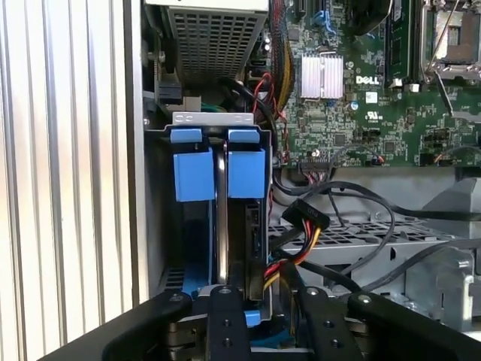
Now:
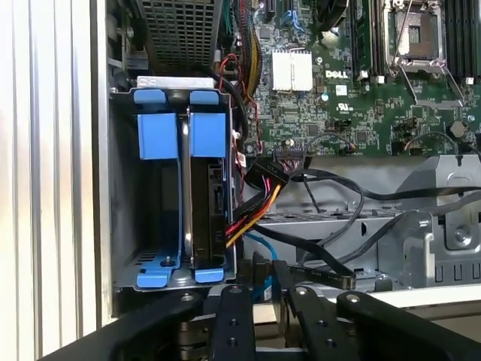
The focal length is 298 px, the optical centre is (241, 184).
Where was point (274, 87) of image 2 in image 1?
[302, 95]
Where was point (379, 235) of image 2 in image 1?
[410, 264]
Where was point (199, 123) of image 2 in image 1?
[238, 163]
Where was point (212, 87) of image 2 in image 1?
[251, 123]
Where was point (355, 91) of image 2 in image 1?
[385, 98]
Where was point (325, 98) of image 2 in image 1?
[355, 106]
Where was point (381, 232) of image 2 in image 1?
[412, 260]
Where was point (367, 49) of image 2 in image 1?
[403, 55]
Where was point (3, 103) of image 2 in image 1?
[19, 108]
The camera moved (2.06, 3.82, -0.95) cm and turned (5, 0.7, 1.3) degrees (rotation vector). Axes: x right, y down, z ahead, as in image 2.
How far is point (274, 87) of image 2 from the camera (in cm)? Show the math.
Match in image 1: (302, 95)
Lens distortion: small
Without the rotation = (302, 95) rotated by (-5, -0.7, -1.3) degrees = (295, 122)
Disparity in y = 122 - 87 = 35 px
Pixels from centre = 122 - 184 = -62 px
Depth = (focal length * move down - pixels from centre * move ahead) / disparity = (298 * 3.82 - (-62) * (-0.95)) / 35 = (1138.36 - 58.9) / 35 = 1079.46 / 35 = 30.8 cm
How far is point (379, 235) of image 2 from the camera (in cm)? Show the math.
Match in image 1: (410, 264)
Lens distortion: small
Without the rotation = (410, 264) rotated by (-5, -0.7, -1.3) degrees = (412, 288)
Disparity in y = 288 - 235 = 53 px
Pixels from centre = 288 - 184 = 104 px
Depth = (focal length * move down - pixels from centre * move ahead) / disparity = (298 * 3.82 - 104 * (-0.95)) / 53 = (1138.36 - (-98.8)) / 53 = 1237.16 / 53 = 23.3 cm
